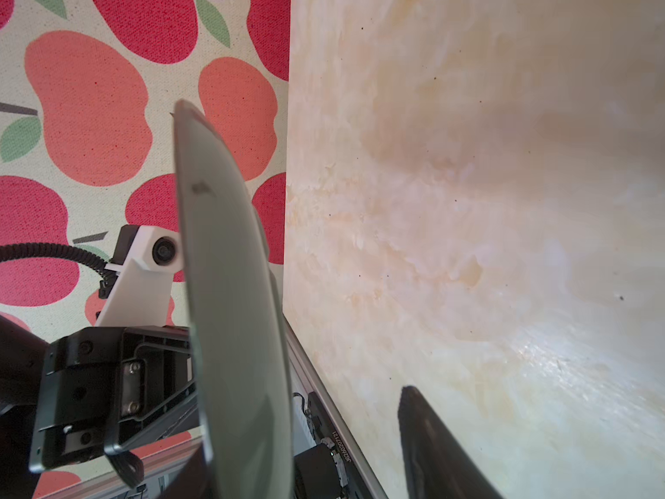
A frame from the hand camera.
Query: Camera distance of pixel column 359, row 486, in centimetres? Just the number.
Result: 38.0
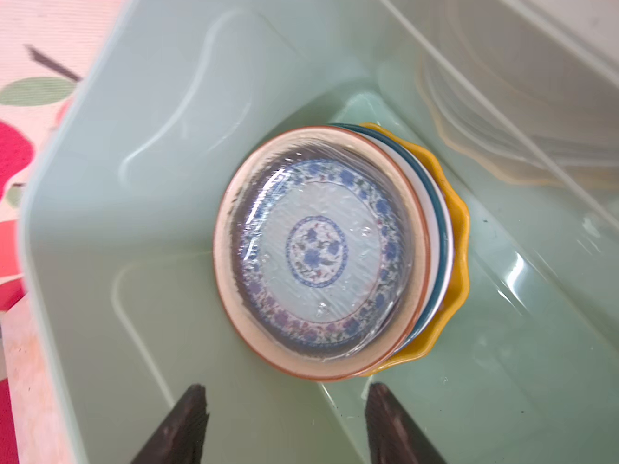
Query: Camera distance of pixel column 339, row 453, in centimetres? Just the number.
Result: 27.1
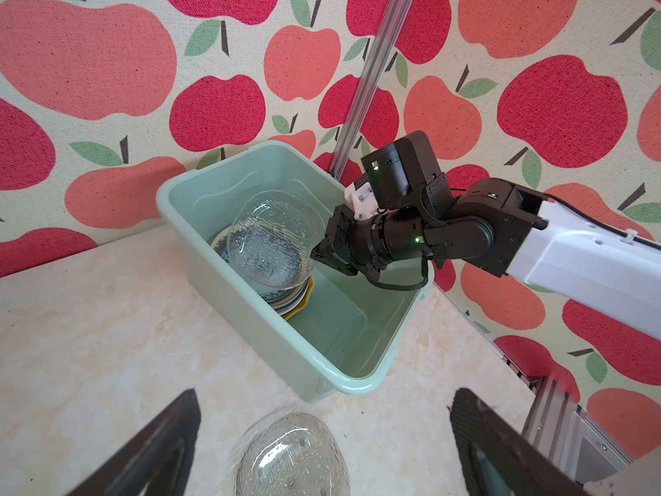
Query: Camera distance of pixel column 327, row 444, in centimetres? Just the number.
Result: 42.2
